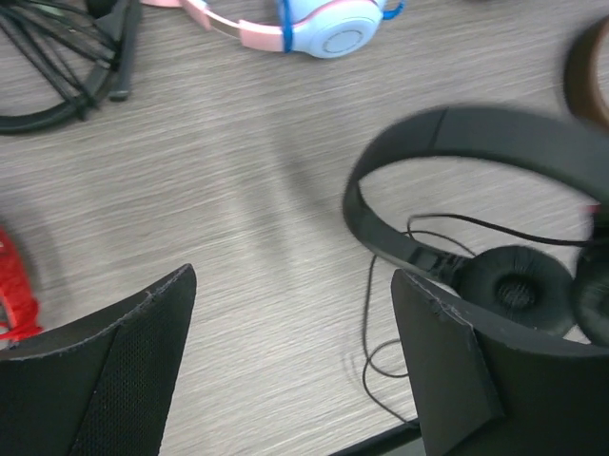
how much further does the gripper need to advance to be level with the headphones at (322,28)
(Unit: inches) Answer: 8.7 in
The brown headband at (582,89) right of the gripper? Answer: Yes
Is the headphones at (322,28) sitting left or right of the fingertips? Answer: Right
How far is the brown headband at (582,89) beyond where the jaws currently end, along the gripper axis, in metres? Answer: 0.271 m
